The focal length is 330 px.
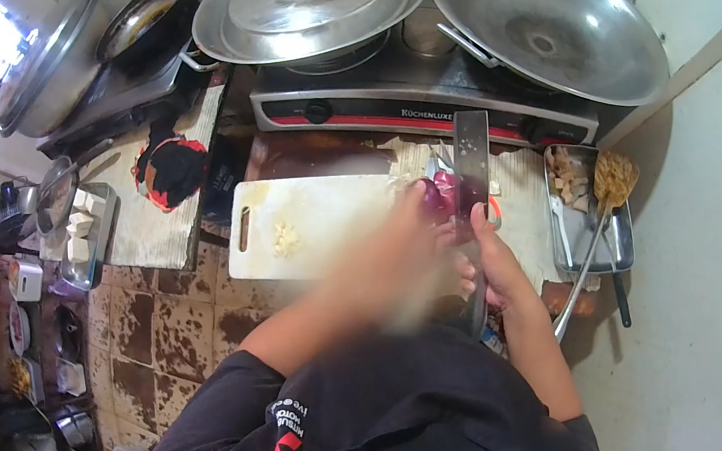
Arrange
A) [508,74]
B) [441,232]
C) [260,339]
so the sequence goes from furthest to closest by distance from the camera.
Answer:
[508,74] > [441,232] > [260,339]

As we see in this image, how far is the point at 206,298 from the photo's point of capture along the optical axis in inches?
54.84

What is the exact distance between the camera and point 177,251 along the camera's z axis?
582mm

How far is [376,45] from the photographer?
0.59 meters

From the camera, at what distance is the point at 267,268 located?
0.61 m

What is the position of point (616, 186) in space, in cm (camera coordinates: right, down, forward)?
(52.3, -9.9, 52.0)

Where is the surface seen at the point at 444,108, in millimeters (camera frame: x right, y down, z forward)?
(154, -227, 581)

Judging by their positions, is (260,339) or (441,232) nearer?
(260,339)

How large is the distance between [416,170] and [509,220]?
0.666ft

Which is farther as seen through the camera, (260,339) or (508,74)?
(508,74)

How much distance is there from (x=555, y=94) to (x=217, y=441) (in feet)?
2.38

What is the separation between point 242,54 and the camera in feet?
1.68

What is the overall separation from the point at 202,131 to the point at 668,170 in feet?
3.31

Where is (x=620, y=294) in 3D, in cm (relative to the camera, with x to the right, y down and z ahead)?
(46.3, 10.8, 43.6)

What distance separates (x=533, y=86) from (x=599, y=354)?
26.80 inches

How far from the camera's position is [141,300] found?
1503 millimetres

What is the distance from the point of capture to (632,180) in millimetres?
498

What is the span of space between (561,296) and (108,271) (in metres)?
2.26

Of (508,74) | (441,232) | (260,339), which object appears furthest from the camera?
(508,74)

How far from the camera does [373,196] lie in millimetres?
608

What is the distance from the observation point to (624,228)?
51.5cm

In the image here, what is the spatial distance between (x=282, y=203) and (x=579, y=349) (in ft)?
2.85
